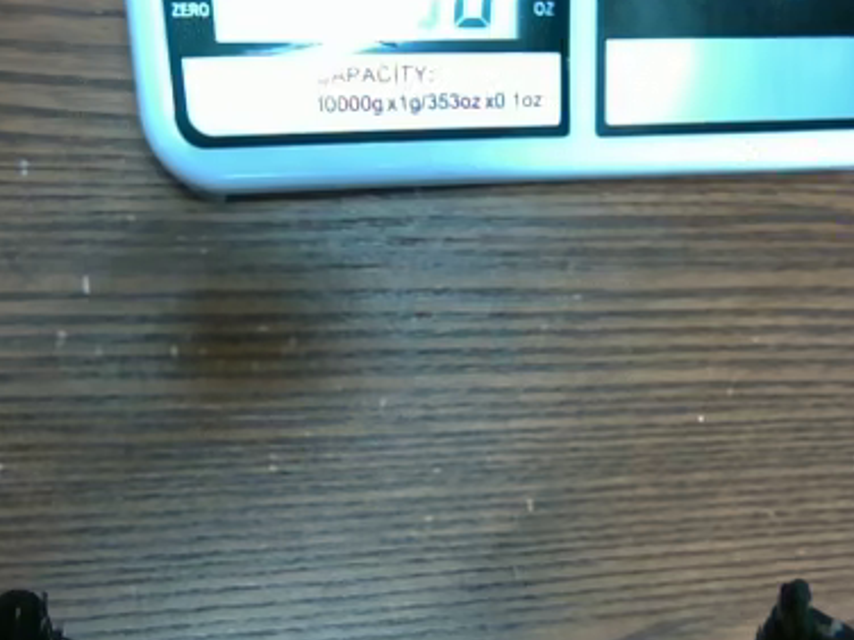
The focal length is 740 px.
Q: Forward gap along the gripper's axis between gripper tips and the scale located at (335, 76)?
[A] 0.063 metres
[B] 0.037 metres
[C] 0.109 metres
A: A
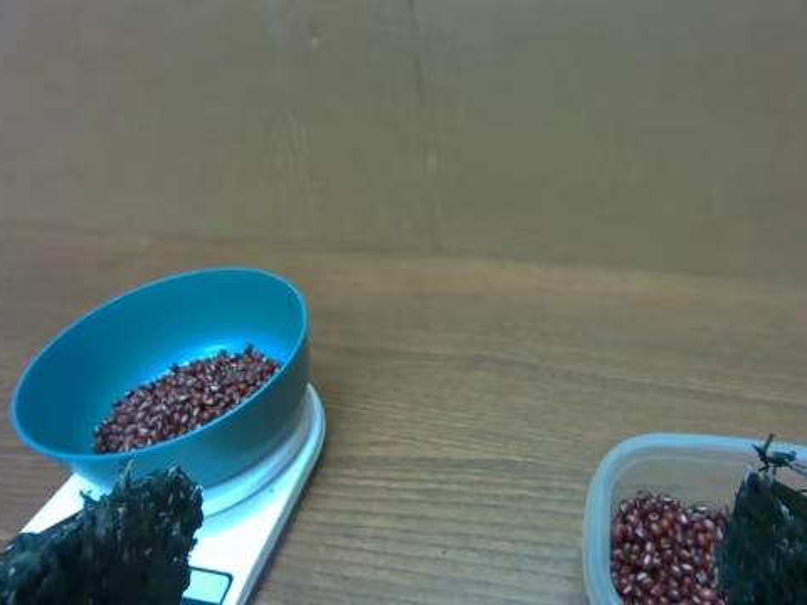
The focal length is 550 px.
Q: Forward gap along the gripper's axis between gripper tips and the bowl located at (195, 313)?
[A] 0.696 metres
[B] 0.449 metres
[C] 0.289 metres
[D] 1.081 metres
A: C
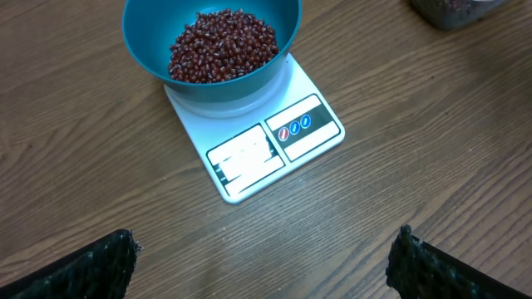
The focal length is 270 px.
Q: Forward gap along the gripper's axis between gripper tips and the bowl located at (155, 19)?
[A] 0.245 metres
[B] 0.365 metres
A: A
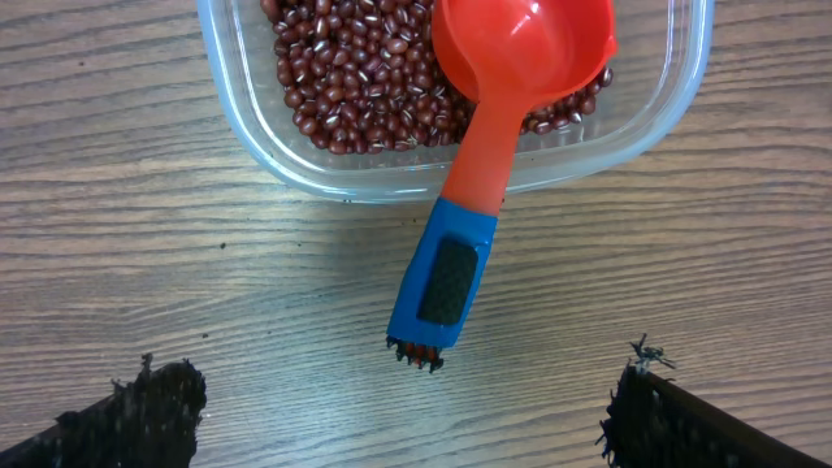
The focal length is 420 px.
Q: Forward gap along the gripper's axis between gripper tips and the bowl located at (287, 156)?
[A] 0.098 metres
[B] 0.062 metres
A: B
